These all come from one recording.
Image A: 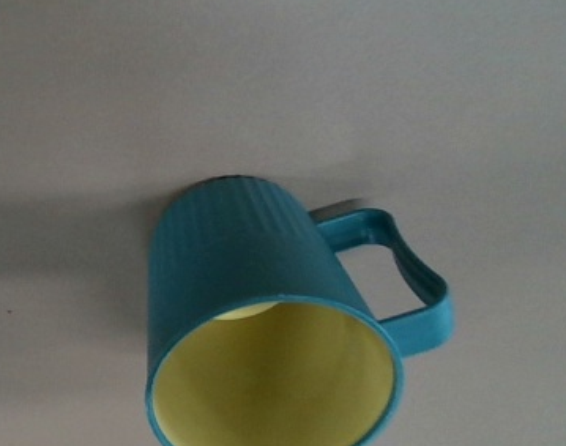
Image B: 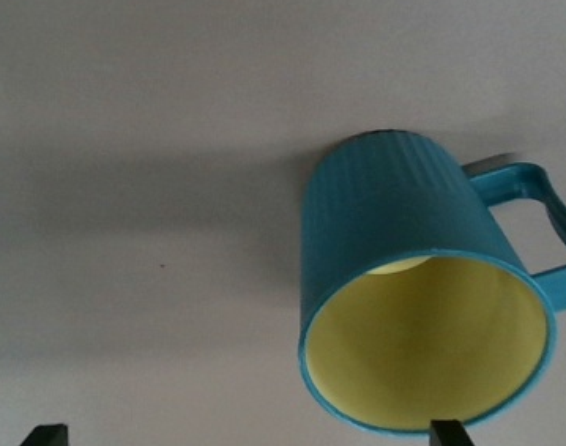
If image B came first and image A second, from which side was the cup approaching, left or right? right
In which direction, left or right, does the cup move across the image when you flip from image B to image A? left
